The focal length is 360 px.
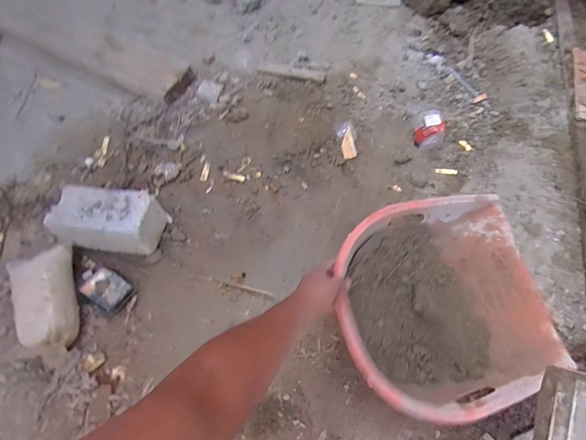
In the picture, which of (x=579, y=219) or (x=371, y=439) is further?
(x=579, y=219)

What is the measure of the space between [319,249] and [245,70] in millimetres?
644

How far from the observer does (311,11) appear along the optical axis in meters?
1.358

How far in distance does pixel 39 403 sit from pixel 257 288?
444 mm

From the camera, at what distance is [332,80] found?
114.7 cm

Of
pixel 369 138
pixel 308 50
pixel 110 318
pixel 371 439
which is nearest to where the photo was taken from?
pixel 371 439

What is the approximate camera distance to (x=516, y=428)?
689 mm

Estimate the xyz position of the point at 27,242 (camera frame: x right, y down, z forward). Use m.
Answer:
(-0.586, 0.050, 0.858)

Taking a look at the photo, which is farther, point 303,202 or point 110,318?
point 303,202

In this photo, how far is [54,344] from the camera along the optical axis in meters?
0.698

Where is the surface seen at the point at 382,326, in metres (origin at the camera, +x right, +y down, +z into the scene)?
(0.183, 0.214, 0.720)

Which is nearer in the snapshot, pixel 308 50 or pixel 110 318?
pixel 110 318

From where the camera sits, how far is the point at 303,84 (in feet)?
3.723

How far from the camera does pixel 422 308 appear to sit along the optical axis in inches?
28.06

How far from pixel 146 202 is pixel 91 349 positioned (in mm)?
309

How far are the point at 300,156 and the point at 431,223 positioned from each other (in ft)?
1.307

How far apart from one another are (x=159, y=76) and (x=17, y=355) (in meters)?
0.787

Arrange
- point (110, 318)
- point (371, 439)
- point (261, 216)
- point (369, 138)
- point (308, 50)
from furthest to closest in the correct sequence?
point (308, 50) → point (369, 138) → point (261, 216) → point (110, 318) → point (371, 439)

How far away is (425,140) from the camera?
3.289 feet

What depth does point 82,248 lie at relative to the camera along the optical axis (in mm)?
855

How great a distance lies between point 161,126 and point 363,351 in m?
0.808

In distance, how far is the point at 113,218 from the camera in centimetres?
77.9

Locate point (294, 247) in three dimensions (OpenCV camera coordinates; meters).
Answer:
(0.005, 0.064, 0.864)
